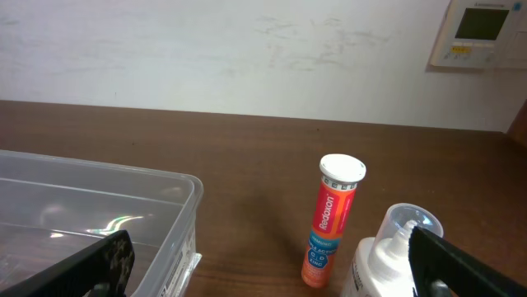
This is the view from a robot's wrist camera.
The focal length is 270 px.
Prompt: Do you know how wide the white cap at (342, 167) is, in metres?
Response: around 0.035 metres

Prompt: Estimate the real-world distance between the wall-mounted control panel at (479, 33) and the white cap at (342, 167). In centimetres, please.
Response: around 52.3 centimetres

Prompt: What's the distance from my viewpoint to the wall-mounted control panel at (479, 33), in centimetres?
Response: around 50.4 centimetres

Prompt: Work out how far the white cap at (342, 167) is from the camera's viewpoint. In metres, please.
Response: around 0.199 metres

